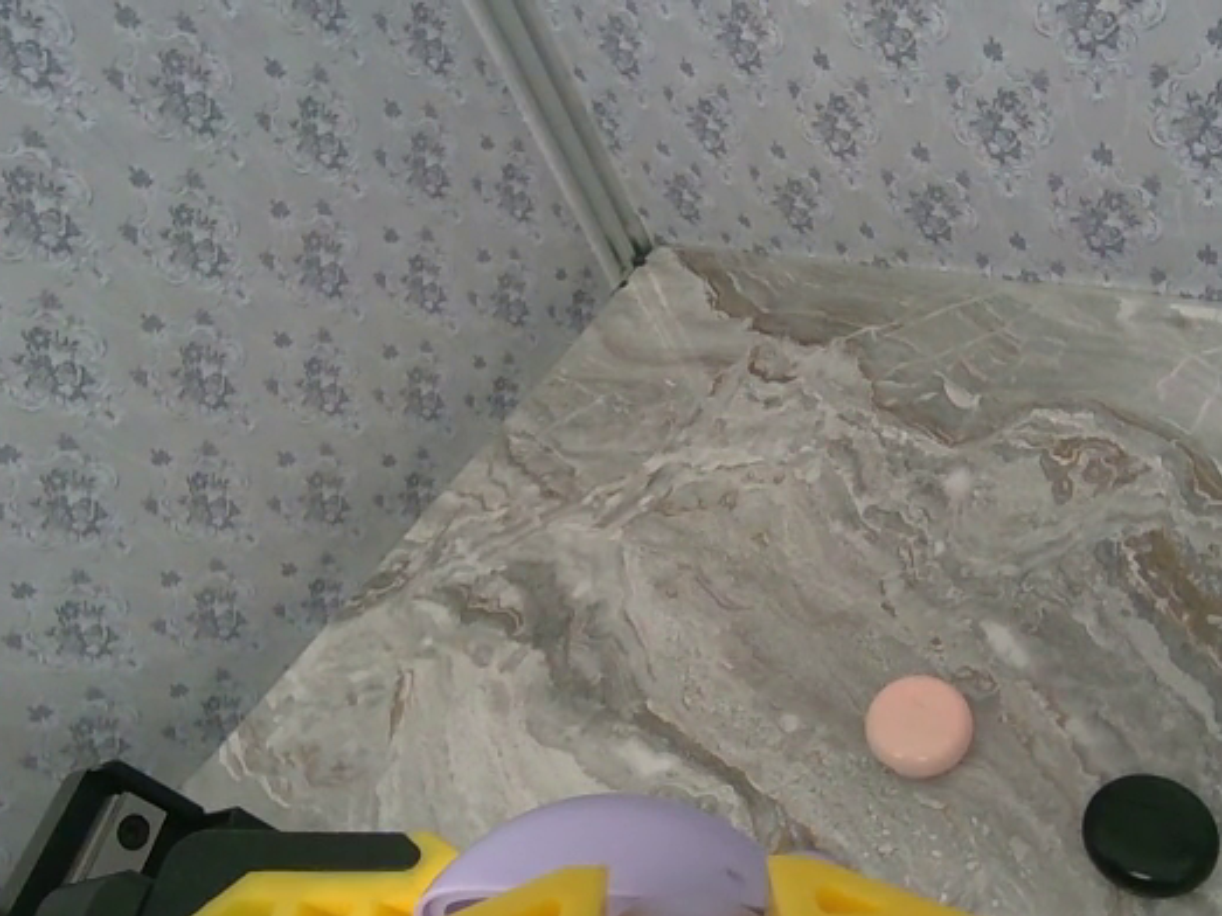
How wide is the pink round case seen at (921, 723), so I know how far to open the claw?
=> approx. 0.049 m
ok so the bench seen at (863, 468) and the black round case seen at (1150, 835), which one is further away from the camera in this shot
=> the bench
